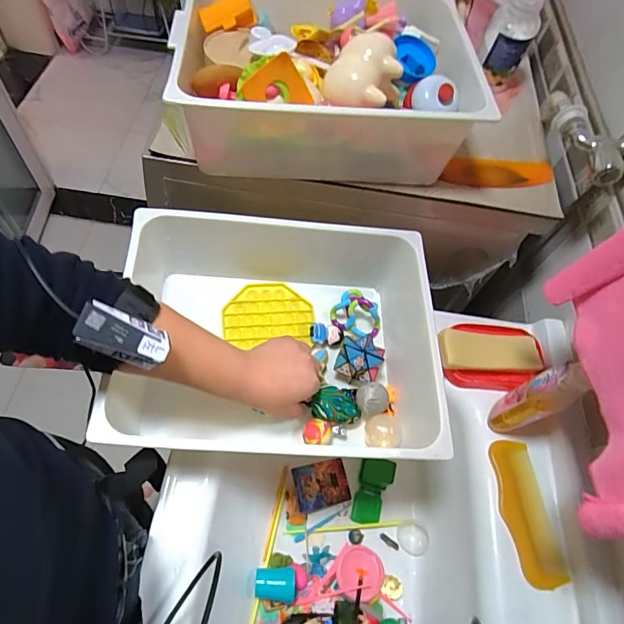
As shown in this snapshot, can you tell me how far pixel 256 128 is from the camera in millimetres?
479

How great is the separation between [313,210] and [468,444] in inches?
15.07

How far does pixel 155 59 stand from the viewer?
228.9 centimetres

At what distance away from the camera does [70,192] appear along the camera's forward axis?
1.743 m

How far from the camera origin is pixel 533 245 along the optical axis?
28.40 inches

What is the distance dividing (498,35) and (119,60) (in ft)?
7.441

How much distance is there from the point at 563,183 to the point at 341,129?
0.437 m

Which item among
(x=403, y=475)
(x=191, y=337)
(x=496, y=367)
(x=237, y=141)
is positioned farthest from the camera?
(x=403, y=475)

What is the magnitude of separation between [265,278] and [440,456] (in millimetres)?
339

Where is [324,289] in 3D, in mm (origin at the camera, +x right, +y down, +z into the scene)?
(14, -30, 632)

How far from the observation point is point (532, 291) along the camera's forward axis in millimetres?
730

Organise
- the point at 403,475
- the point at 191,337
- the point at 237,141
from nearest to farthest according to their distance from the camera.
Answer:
the point at 191,337 < the point at 237,141 < the point at 403,475

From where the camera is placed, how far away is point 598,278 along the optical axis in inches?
15.95

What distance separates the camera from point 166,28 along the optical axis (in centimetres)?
226.7

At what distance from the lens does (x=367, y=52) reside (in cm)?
49.7

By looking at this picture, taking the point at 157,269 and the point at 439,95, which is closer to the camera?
the point at 439,95

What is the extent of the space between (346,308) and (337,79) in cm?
28.3

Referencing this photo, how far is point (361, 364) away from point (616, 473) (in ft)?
0.848

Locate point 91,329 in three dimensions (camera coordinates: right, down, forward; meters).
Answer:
(-0.164, 0.014, 0.296)

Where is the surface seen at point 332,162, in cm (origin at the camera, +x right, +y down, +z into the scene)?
(2.2, -18.2, 53.5)

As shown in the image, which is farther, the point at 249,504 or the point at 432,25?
the point at 432,25

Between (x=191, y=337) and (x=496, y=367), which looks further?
(x=496, y=367)

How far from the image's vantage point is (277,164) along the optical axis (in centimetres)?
53.4
